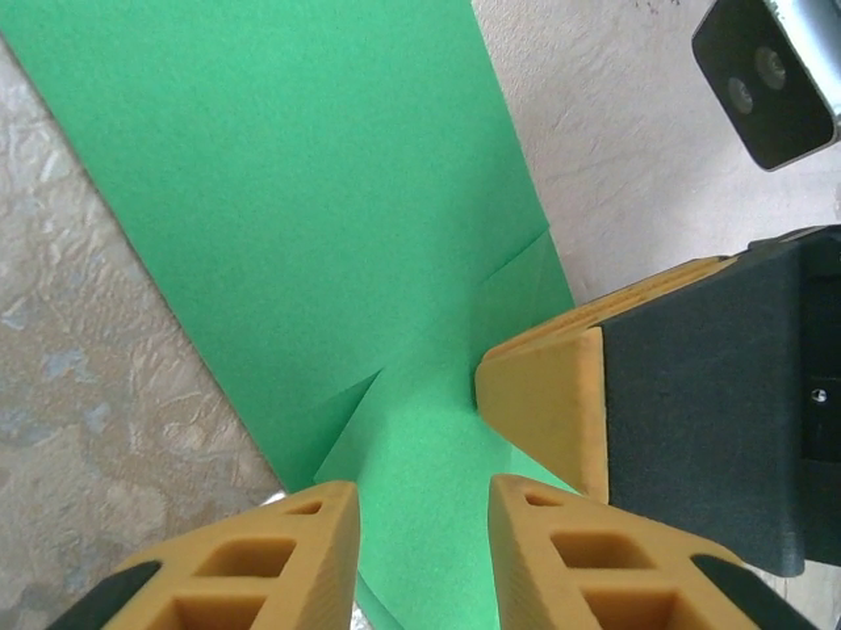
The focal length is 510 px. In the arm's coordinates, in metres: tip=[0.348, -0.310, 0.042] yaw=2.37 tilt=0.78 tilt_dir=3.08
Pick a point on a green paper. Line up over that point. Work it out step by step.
Green paper: pixel (302, 210)
Where the gripper would land: (355, 468)
Gap right in the picture ≈ -0.014 m
Gap up in the picture ≈ 0.055 m
Picture right, in the arm's axes = (cos(yaw), sin(yaw)) = (cos(2.37), sin(2.37)) = (-0.717, 0.697)
Picture up, in the arm's axes = (-sin(yaw), cos(yaw)) = (-0.697, -0.717)
Move = gap right × picture right + gap up × picture up = -0.014 × (-0.717, 0.697) + 0.055 × (-0.697, -0.717) = (-0.028, -0.049) m
Target = tip + move = (0.348, -0.310) + (-0.028, -0.049) = (0.320, -0.359) m
Distance to move = √((-0.028)² + (-0.049)²) = 0.056 m
Already lined up (within 0.02 m)? 0.056 ≥ 0.02, so no
